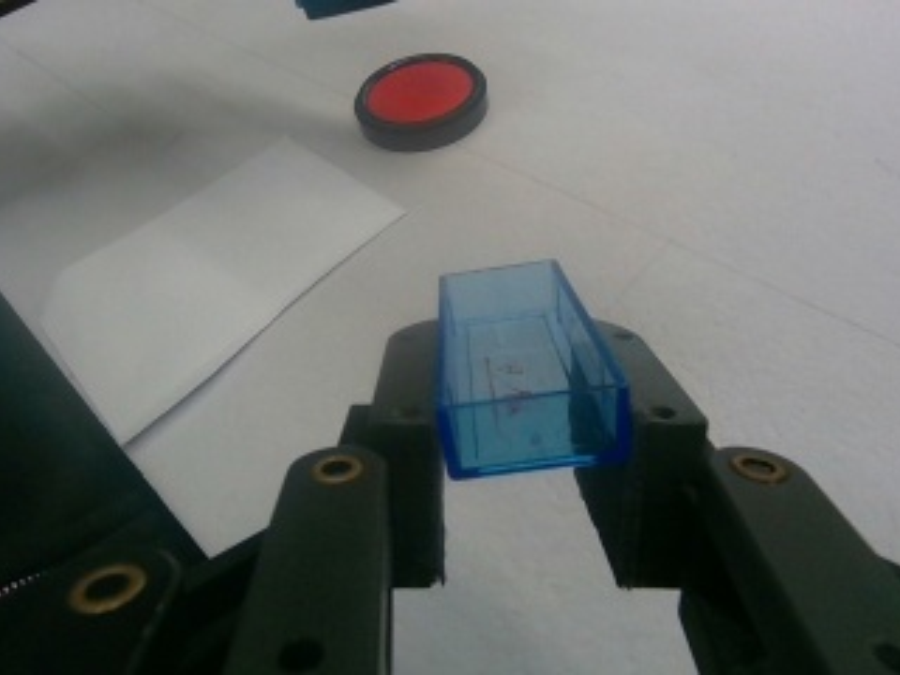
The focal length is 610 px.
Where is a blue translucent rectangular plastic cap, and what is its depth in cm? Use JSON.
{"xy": [532, 406], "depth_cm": 7.9}
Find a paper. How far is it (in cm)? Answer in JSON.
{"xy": [158, 305], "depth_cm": 26.4}
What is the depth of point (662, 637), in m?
0.161
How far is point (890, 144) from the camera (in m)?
0.257
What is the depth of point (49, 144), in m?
0.358
